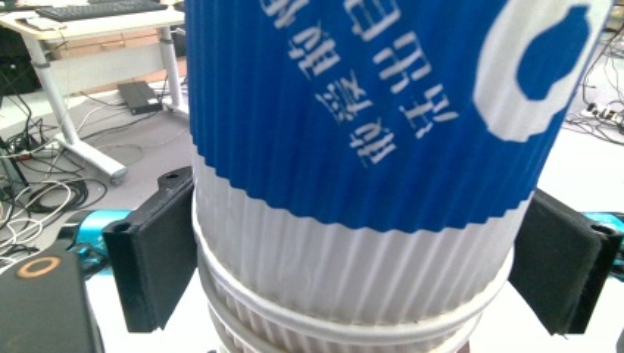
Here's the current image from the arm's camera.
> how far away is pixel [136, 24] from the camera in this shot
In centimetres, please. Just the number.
116.8
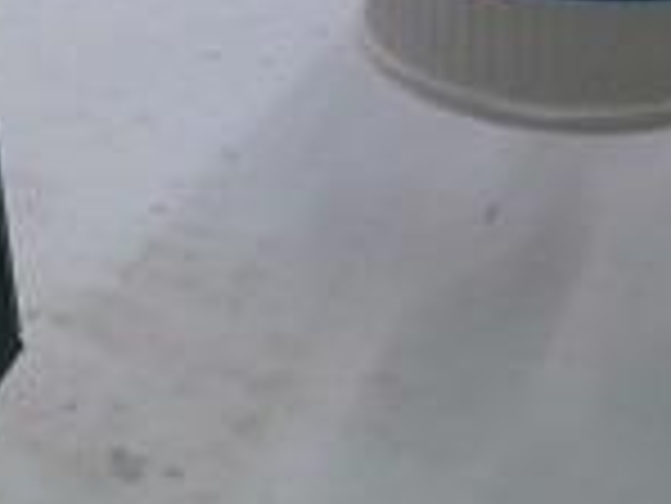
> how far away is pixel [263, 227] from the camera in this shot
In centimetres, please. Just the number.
27.0
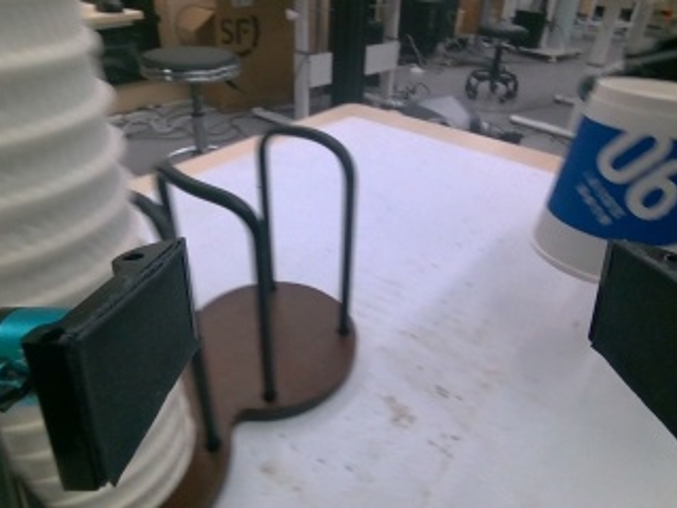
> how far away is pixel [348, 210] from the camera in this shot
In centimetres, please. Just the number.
24.3
